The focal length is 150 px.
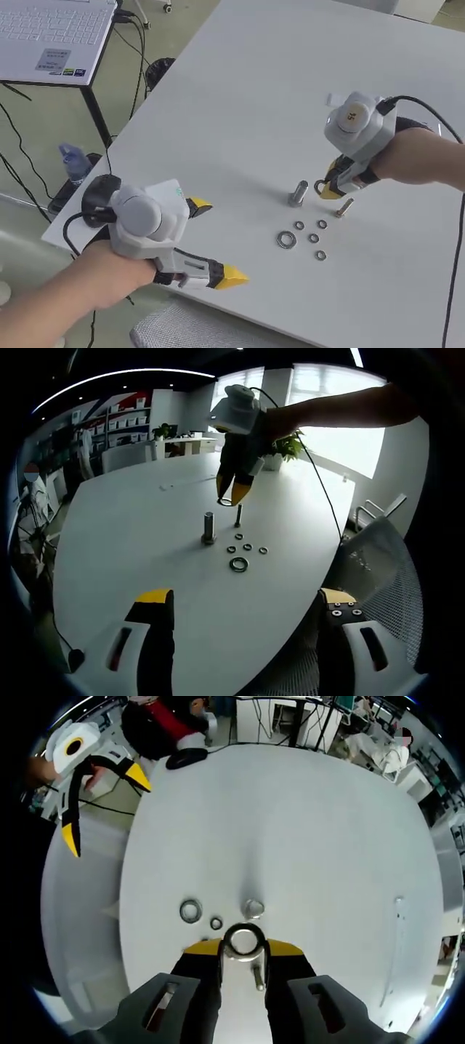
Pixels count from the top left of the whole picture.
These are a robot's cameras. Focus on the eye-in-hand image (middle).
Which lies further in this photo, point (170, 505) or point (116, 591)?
point (170, 505)

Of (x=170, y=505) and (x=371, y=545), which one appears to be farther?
(x=170, y=505)

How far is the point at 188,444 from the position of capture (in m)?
2.71

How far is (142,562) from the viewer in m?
0.24

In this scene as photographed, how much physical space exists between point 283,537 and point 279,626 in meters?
0.22

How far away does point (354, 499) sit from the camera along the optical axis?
187.0cm

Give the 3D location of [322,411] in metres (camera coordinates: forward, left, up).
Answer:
(0.178, -0.139, 0.193)

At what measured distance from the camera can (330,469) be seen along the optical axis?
2020 mm

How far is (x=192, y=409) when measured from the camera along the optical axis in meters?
3.40

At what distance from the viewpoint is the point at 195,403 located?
10.620 feet

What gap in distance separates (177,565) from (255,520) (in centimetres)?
24.0

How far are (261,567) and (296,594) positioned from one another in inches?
3.28

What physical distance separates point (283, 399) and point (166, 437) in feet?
7.92

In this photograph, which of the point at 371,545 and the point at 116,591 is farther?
the point at 371,545

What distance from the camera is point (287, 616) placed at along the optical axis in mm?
199

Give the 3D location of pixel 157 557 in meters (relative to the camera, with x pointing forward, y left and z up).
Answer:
(0.259, 0.158, -0.061)

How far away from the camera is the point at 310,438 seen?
2.02m

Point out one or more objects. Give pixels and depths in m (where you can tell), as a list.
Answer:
- mesh chair [385, 573]
- potted plant [287, 450]: 0.829 m
